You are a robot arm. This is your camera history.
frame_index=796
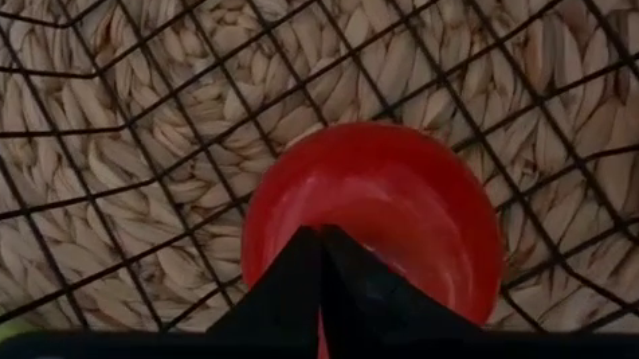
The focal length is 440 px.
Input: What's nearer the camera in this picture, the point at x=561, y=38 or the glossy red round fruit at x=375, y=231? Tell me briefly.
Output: the glossy red round fruit at x=375, y=231
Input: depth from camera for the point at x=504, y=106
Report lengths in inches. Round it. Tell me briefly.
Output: 7 inches, roughly.
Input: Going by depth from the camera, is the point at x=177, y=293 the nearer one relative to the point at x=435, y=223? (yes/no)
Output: no
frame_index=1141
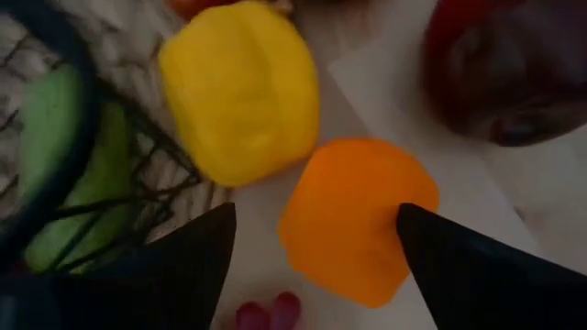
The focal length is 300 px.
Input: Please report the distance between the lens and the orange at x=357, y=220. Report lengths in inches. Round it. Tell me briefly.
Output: 5 inches or so.
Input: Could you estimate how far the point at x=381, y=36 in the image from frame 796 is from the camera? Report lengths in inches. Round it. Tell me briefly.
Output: Depth: 7 inches.
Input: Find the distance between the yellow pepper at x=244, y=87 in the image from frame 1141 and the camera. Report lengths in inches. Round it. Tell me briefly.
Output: Depth: 5 inches.
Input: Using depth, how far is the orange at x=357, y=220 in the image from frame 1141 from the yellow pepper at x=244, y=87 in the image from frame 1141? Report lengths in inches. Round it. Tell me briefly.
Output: The distance is about 3 inches.
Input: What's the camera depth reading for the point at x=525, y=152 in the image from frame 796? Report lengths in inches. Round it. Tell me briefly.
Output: The point at x=525, y=152 in the image from frame 796 sits about 7 inches away.
